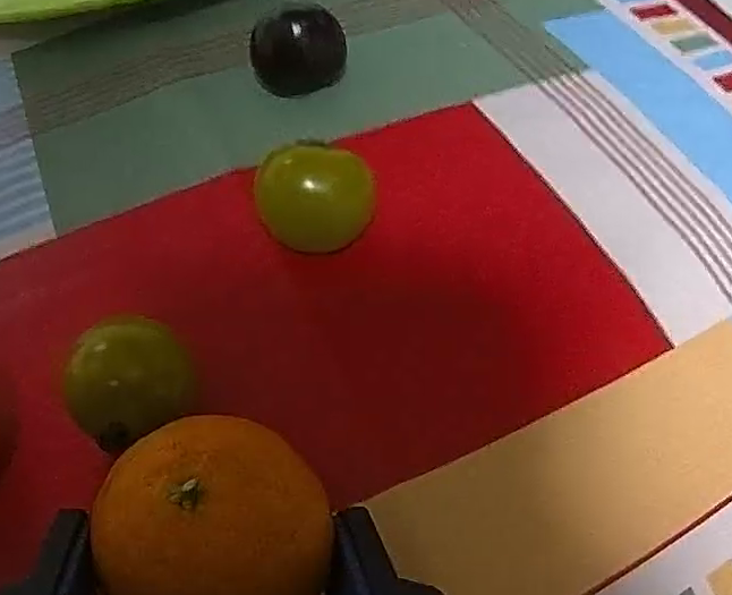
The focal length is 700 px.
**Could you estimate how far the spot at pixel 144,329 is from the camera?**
Relative to the camera, the spot at pixel 144,329 sits at a depth of 13.2 cm.

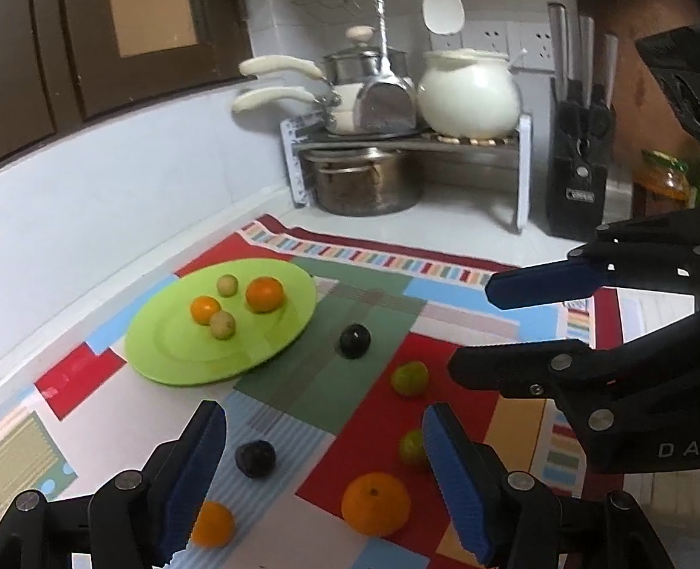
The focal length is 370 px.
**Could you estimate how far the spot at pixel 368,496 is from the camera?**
Relative to the camera, the spot at pixel 368,496 sits at a depth of 17.9 cm.

